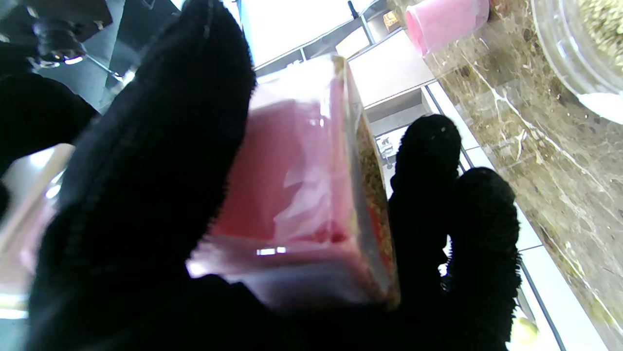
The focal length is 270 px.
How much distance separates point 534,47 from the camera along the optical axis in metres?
0.255

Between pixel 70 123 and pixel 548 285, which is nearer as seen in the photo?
pixel 70 123

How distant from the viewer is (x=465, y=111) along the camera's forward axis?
1.753 ft

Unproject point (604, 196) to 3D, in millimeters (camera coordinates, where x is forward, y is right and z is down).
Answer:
(247, 275, 16)

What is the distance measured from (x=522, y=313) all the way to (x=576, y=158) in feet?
1.188

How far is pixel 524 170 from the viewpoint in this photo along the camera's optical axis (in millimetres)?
383

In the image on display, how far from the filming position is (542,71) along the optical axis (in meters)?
0.259

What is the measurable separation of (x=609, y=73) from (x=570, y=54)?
0.64 inches

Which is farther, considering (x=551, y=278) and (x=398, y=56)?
(x=398, y=56)

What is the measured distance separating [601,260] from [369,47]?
850mm

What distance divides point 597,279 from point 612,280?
0.030 meters

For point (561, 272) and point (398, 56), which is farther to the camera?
point (398, 56)

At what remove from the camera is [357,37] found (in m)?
0.964

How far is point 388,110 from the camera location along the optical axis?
822mm

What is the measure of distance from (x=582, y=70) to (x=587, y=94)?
1.3 cm

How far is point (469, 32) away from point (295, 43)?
0.881 meters

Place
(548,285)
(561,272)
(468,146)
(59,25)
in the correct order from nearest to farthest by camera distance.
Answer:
1. (59,25)
2. (561,272)
3. (548,285)
4. (468,146)

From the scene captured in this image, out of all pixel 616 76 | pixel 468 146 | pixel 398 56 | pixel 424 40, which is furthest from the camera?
pixel 398 56

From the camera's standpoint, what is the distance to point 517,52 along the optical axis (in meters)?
0.286

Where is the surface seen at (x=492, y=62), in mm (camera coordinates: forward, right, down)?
(348, 235, -154)

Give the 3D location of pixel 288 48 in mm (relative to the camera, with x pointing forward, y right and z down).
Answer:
(1086, -107, -537)

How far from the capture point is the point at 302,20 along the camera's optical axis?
1113mm

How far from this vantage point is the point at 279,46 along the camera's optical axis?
111.4 cm
